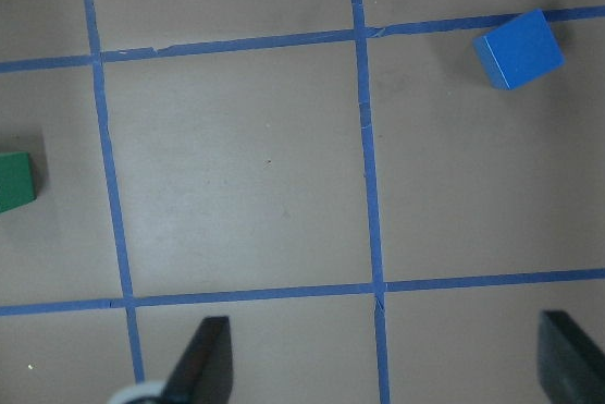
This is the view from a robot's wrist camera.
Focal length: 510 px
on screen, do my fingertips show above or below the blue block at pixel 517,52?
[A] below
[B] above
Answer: [A]
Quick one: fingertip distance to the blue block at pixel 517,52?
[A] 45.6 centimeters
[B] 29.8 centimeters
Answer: [B]
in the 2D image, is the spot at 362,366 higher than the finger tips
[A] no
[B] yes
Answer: [A]
